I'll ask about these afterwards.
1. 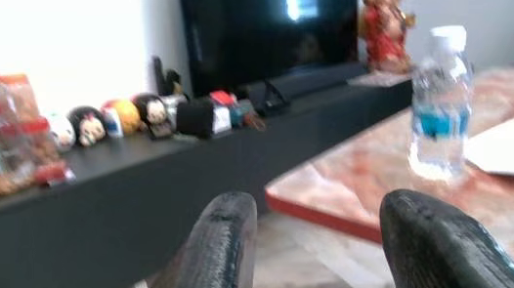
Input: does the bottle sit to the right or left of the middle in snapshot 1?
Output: right
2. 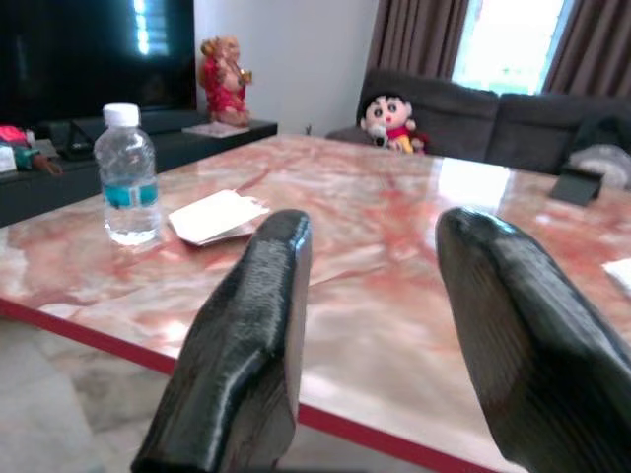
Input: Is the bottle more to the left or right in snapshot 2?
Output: left
